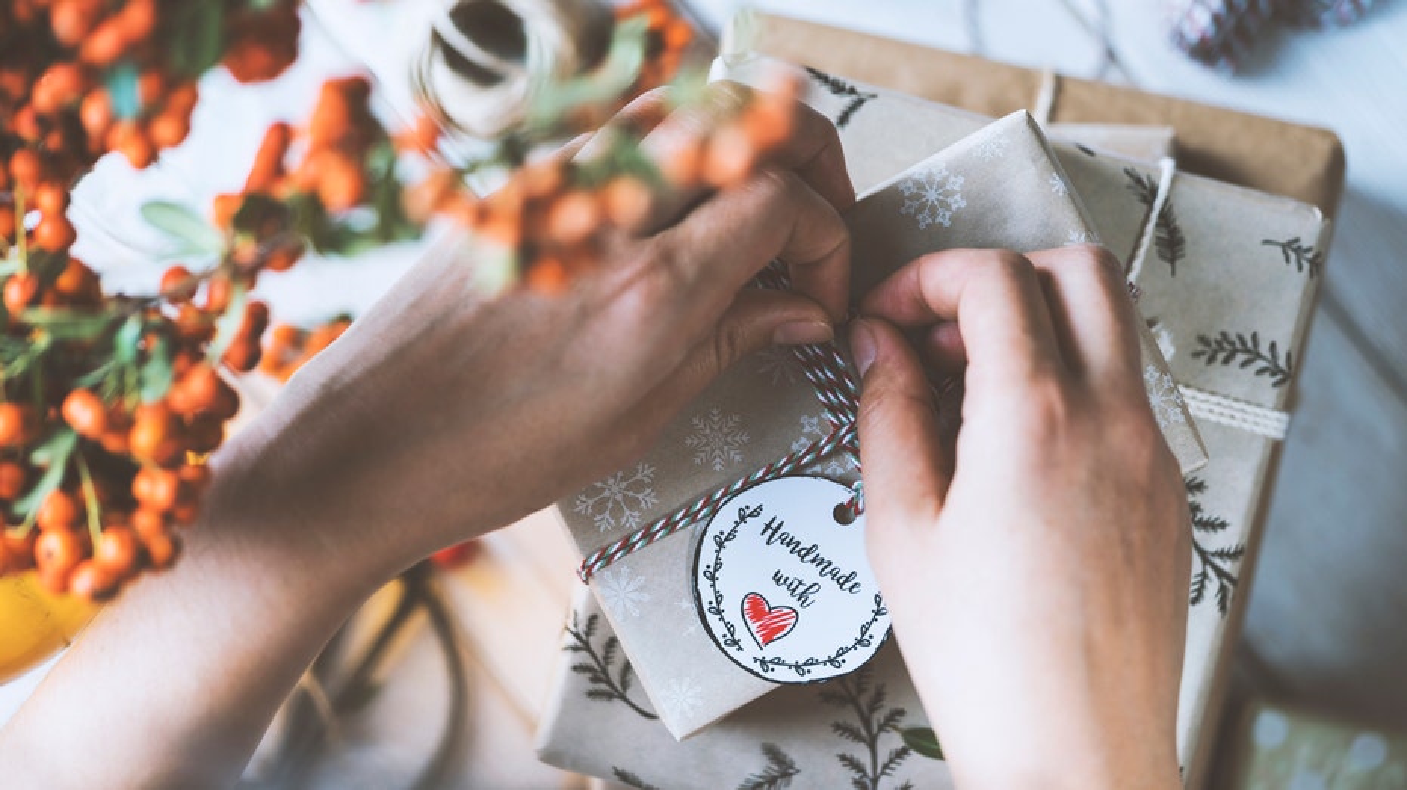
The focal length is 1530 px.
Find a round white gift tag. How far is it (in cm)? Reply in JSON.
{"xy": [789, 582], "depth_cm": 40.2}
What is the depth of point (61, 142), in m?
0.292
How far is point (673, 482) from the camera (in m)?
0.401
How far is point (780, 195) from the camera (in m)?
0.353
